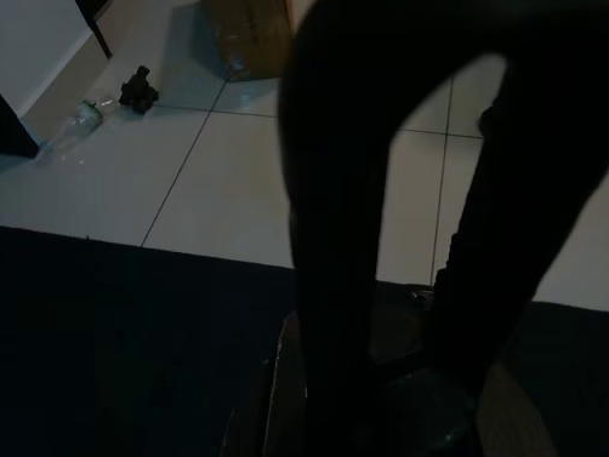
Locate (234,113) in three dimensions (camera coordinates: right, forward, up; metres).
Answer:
(-0.159, 1.135, 0.264)

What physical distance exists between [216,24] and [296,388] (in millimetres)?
1125

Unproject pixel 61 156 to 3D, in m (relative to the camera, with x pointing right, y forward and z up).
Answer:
(-0.544, 1.122, 0.160)

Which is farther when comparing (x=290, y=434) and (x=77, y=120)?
(x=77, y=120)

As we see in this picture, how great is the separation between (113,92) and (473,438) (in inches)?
52.35

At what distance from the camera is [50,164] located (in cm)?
111.2

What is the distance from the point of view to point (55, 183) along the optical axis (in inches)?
42.28

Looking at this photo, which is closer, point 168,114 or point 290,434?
point 290,434

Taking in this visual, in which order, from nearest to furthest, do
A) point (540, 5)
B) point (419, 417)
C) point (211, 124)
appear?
point (540, 5) < point (419, 417) < point (211, 124)

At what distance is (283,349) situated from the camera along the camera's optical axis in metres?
0.081

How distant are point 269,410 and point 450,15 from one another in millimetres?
56

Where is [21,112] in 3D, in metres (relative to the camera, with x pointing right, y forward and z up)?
(-0.607, 1.077, 0.250)

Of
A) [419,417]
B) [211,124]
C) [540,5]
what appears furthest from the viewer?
[211,124]

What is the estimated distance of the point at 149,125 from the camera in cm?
114.9

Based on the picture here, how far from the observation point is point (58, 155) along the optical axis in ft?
3.692

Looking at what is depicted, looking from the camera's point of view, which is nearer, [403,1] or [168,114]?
[403,1]

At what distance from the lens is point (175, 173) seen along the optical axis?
3.440ft

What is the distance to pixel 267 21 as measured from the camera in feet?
3.504

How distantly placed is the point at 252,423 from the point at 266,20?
110.8 cm

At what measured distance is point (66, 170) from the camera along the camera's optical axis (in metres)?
1.093

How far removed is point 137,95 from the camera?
3.808ft

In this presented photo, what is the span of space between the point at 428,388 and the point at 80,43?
4.459 feet

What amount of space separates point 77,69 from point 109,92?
87 mm
